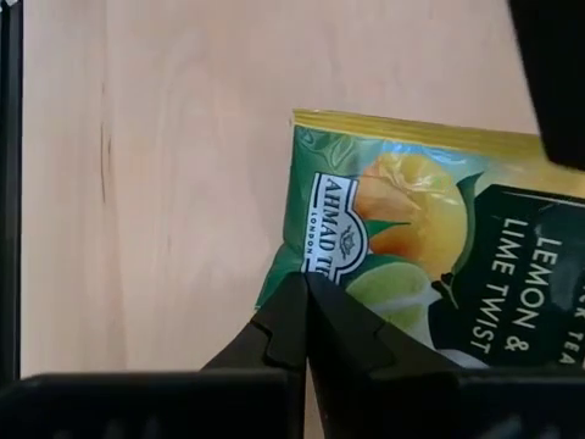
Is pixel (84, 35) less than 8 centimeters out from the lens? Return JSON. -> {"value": false}
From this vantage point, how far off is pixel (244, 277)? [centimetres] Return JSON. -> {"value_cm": 12.7}
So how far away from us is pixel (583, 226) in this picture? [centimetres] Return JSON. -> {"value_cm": 8.4}
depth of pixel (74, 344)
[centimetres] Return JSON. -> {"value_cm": 14.5}
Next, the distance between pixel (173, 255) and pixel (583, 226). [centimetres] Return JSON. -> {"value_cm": 11.6}
